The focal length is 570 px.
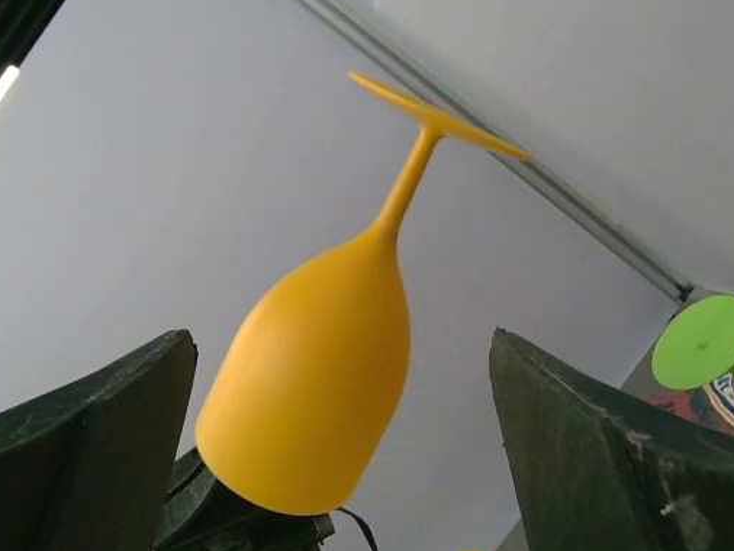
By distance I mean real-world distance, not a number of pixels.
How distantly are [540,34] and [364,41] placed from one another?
1.010ft

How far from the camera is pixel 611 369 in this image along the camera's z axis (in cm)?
87.8

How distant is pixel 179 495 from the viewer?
30.9 centimetres

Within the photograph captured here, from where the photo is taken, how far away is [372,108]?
2.571 ft

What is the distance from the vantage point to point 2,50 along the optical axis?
2.406 m

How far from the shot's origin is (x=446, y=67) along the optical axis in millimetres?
715

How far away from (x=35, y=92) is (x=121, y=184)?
0.161m

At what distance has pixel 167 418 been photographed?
0.125m

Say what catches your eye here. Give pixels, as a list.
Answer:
- glass [315, 383]

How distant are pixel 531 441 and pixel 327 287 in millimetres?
120

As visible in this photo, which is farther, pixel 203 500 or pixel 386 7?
pixel 386 7

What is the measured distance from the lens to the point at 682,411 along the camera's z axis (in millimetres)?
687

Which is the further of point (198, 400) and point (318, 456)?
point (198, 400)

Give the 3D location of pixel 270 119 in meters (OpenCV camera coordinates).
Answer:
(-0.131, -0.212, 0.770)

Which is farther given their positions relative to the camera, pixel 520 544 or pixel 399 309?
pixel 520 544

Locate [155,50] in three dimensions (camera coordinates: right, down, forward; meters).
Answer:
(-0.280, -0.299, 0.741)

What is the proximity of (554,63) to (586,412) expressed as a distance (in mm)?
522

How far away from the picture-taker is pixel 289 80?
766mm
